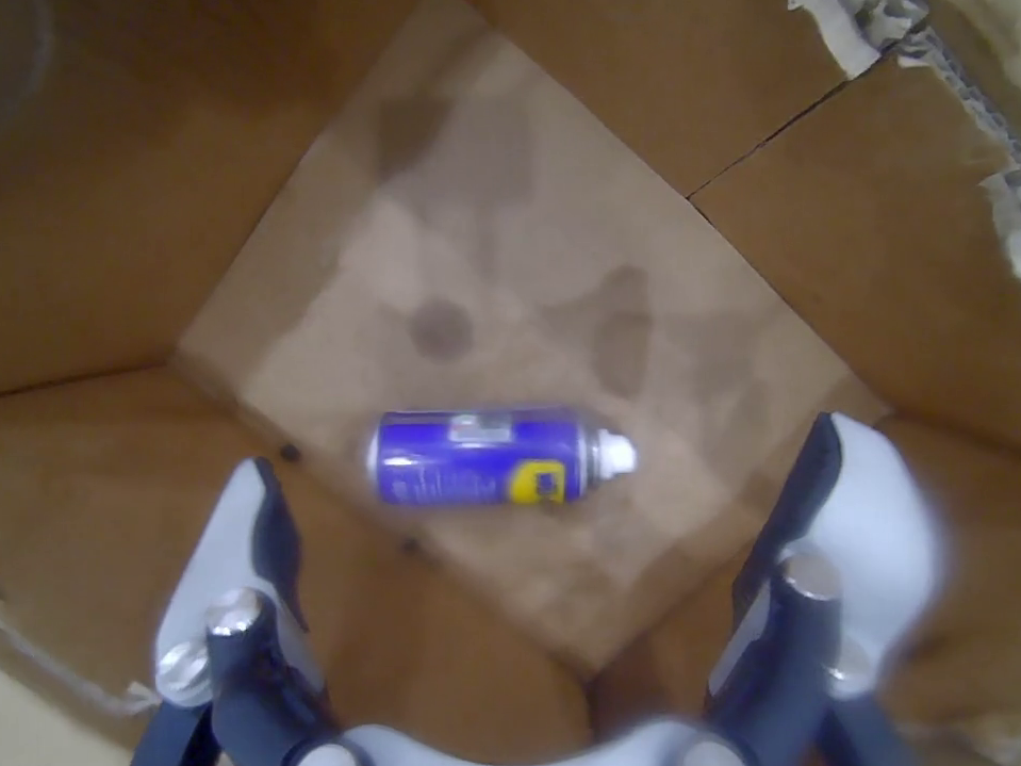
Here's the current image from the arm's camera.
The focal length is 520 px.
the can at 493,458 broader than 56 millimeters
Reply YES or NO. NO
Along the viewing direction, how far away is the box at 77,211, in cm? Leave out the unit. 14.7
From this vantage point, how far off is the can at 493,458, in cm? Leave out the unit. 21.9
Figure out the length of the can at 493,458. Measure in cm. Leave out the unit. 12.1
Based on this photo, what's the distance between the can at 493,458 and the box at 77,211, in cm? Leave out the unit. 16.0
